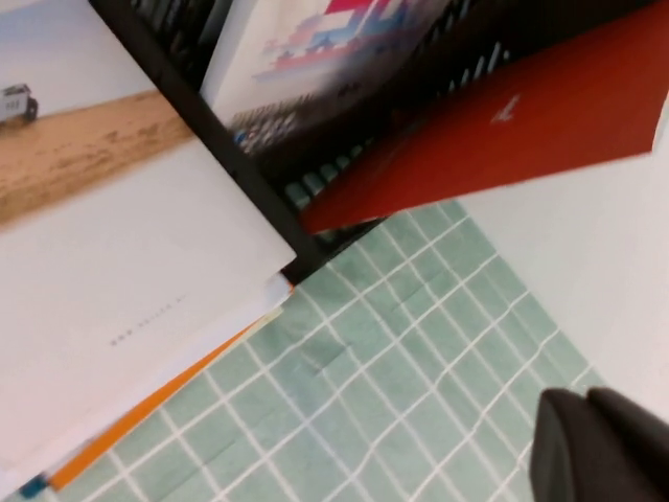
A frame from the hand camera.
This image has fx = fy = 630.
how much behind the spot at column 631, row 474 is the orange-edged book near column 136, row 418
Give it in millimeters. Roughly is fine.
262
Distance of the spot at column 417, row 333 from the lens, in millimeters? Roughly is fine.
554
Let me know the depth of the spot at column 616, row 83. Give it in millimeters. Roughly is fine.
371
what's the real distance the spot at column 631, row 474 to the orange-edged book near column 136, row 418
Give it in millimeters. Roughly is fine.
305
